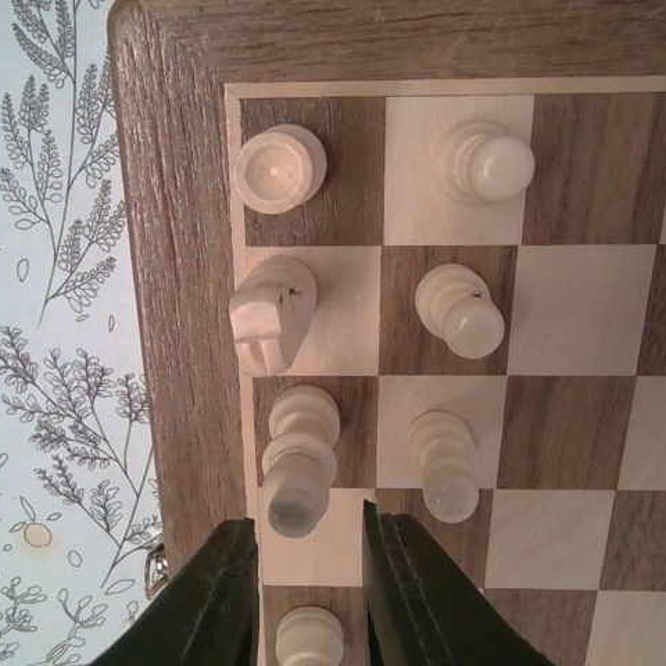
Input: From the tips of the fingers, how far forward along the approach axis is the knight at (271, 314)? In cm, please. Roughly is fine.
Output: 2 cm
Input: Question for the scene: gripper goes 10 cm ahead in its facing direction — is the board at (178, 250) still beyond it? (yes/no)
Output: No
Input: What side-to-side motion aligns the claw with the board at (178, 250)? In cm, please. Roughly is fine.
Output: 3 cm left
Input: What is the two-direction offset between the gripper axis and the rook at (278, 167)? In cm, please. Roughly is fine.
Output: 1 cm left and 5 cm up
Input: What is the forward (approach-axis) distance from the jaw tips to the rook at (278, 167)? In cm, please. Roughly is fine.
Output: 3 cm
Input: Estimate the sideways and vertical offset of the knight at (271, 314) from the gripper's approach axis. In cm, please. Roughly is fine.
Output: 1 cm left and 3 cm up
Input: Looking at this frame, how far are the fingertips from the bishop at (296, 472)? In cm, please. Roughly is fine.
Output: 2 cm
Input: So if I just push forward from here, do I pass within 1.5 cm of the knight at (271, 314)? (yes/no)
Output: No
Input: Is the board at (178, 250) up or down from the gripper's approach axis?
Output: Up
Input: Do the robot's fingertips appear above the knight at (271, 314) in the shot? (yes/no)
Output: No
